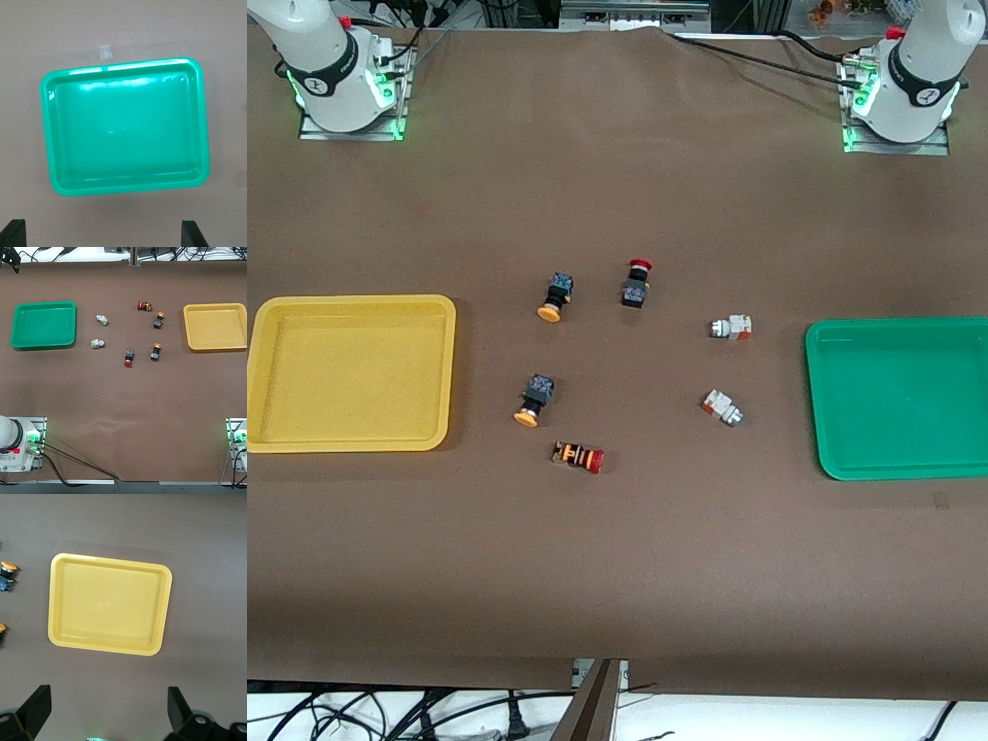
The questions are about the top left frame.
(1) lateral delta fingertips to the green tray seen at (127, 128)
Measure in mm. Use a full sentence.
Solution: Taken left-right from the claw, the green tray seen at (127, 128) is located 22 millimeters to the right.
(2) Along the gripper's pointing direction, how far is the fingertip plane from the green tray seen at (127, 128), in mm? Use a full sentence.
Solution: Projected onto the approach axis, the distance from the fingertips to the green tray seen at (127, 128) comes to 405 millimeters.
